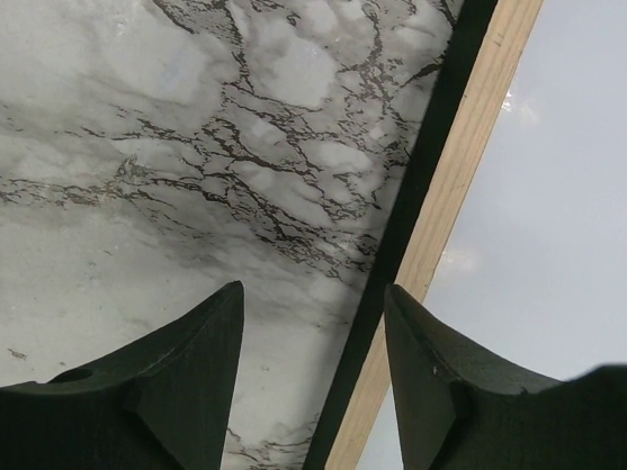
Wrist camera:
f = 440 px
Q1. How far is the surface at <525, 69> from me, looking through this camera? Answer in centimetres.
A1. Its depth is about 15.9 centimetres.

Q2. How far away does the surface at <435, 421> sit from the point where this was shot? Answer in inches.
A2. That's 3.0 inches.

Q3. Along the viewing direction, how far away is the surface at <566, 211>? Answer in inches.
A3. 7.5 inches from the camera.

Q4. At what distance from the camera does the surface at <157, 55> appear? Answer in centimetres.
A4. Looks like 13.3 centimetres.

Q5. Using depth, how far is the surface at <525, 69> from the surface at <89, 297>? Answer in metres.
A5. Straight line: 0.178 metres.

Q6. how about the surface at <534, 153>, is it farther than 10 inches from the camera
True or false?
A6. false

